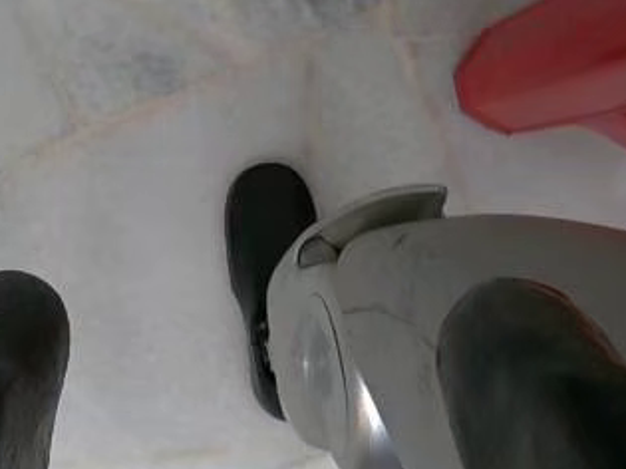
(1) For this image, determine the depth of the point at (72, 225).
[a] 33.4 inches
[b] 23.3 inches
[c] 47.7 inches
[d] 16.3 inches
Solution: b
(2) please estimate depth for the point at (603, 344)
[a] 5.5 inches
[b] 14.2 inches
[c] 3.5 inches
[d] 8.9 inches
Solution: c
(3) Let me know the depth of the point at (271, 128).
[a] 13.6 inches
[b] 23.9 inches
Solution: b
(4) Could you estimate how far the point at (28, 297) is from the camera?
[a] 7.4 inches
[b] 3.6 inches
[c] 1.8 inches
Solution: b
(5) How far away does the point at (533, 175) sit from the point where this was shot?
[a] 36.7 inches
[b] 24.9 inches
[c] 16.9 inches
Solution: b
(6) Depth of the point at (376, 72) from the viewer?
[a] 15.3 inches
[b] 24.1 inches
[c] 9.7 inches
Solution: b
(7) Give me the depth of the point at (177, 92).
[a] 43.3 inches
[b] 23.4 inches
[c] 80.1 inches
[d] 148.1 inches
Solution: b
